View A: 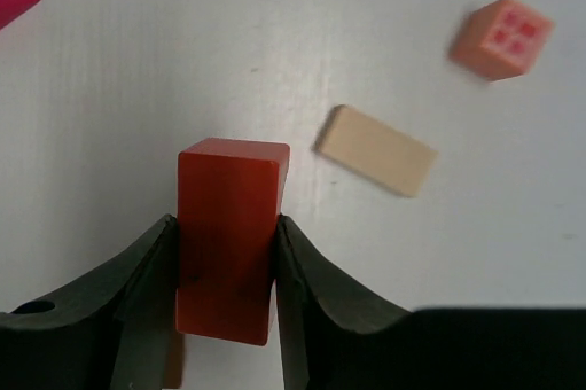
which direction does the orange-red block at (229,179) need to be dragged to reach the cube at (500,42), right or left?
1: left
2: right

2

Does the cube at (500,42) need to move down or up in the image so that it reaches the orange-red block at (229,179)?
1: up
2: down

2

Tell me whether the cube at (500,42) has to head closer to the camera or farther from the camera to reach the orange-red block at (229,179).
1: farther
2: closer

2

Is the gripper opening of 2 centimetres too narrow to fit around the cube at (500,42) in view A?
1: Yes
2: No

1

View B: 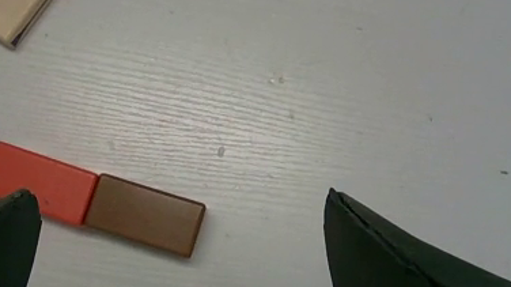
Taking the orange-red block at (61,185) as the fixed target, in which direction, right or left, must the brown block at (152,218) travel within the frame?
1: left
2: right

1

